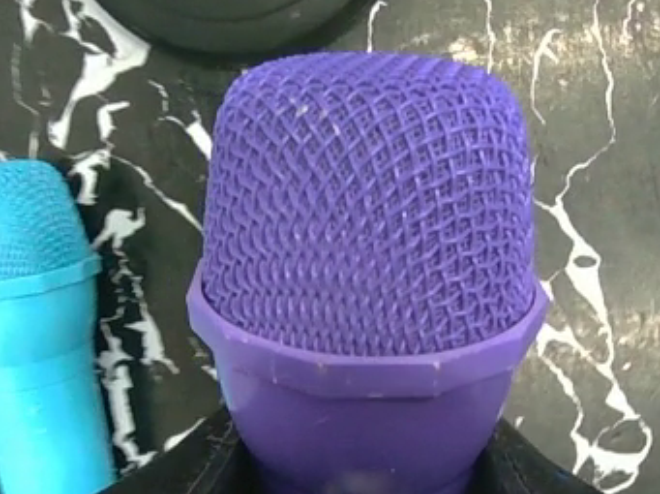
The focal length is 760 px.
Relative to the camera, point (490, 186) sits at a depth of 4 in.
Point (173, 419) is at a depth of 10 in.
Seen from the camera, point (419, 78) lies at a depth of 4 in.
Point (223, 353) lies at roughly 4 in from the camera.
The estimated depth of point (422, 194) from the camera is 4 in.
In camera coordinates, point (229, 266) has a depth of 4 in.
